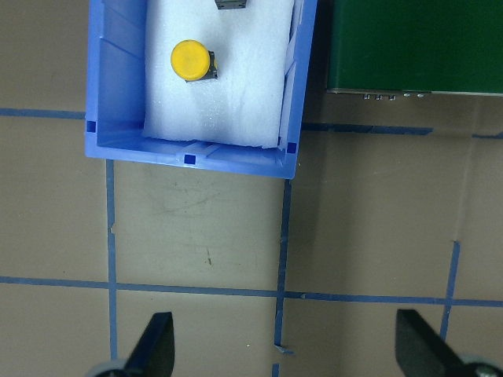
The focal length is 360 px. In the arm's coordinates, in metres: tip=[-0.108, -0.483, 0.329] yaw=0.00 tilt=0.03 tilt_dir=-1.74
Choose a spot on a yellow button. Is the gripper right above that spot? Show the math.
Yellow button: pixel (189, 55)
Going straight down, the gripper lands at: (265, 196)
Offset right in the picture ≈ -0.074 m
Offset up in the picture ≈ 0.161 m
Picture right, in the arm's axes = (cos(yaw), sin(yaw)) = (cos(0.00), sin(0.00)) = (1.000, 0.000)
Picture up, in the arm's axes = (-sin(yaw), cos(yaw)) = (0.000, 1.000)
Move = offset right × picture right + offset up × picture up = -0.074 × (1.000, 0.000) + 0.161 × (0.000, 1.000) = (-0.074, 0.161) m
New position = tip + move = (-0.108, -0.483) + (-0.074, 0.161) = (-0.182, -0.322) m
Length of the move = √((-0.074)² + 0.161²) = 0.177 m
Lined up (within 0.02 m)? 0.177 ≥ 0.02, so no
